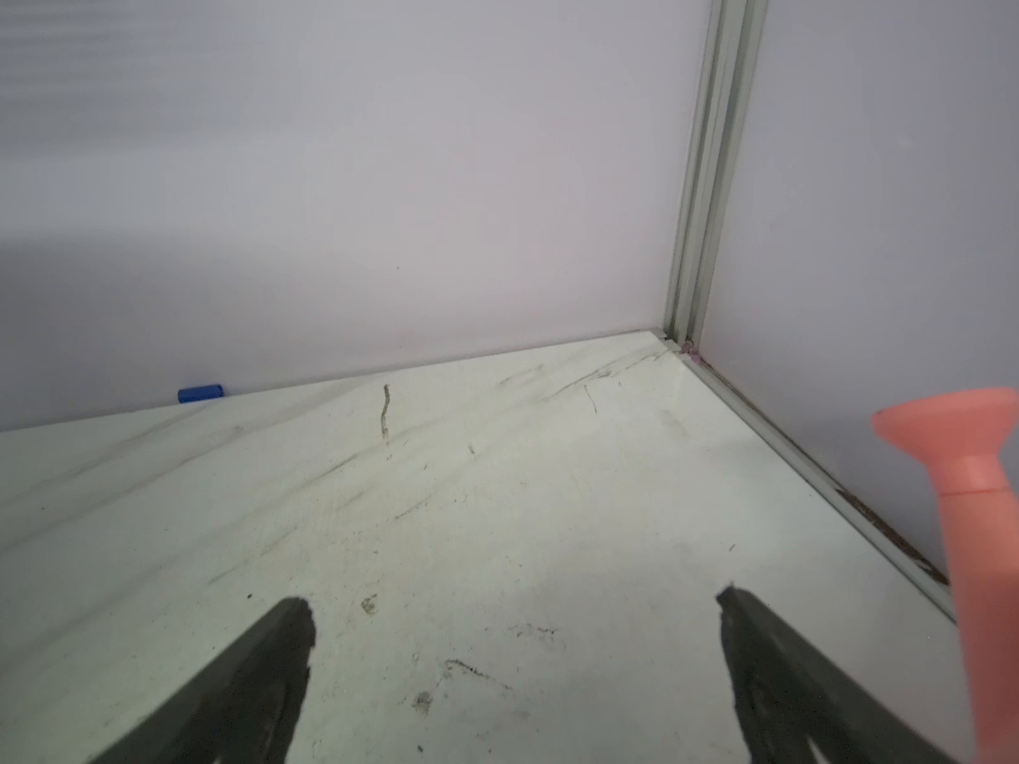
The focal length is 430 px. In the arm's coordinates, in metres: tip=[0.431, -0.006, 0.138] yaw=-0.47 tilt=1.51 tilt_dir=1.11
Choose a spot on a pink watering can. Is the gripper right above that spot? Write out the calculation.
Pink watering can: pixel (990, 530)
Spot straight below the gripper: below the picture
Gap right in the picture ≈ 0.159 m
Gap up in the picture ≈ 0.042 m
Picture right, in the arm's axes = (cos(yaw), sin(yaw)) = (cos(-0.47), sin(-0.47)) = (0.892, -0.453)
Picture up, in the arm's axes = (-sin(yaw), cos(yaw)) = (0.453, 0.892)
Move = gap right * picture right + gap up * picture up = 0.159 * (0.892, -0.453) + 0.042 * (0.453, 0.892) = (0.161, -0.035) m
Target = tip + move = (0.431, -0.006) + (0.161, -0.035) = (0.592, -0.041) m
Length of the move = sqrt(0.161^2 + (-0.035)^2) = 0.165 m
Lined up (within 0.02 m)? 0.165 >= 0.02, so no
